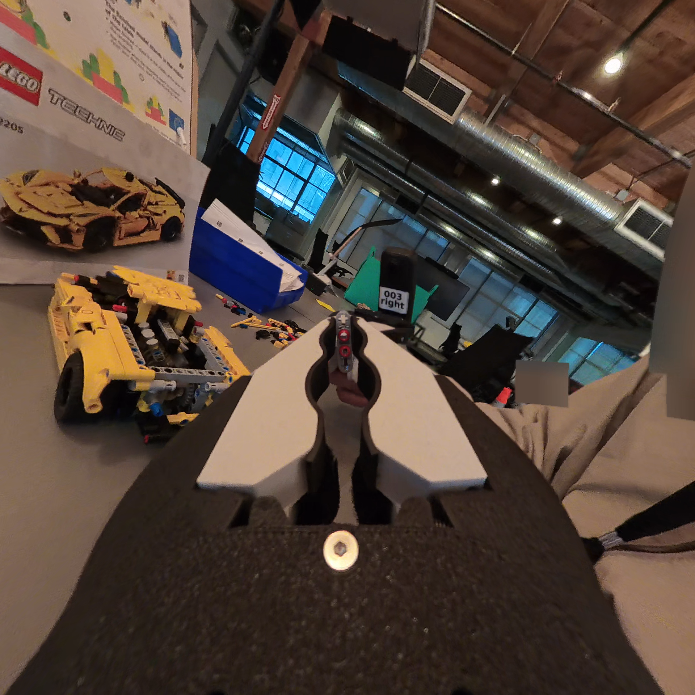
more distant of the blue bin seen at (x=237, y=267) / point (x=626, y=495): The blue bin seen at (x=237, y=267).
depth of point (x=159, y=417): 20.3cm.
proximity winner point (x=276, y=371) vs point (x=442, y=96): Point (x=276, y=371).
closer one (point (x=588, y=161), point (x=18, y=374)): Point (x=18, y=374).
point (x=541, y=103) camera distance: 315.1cm.
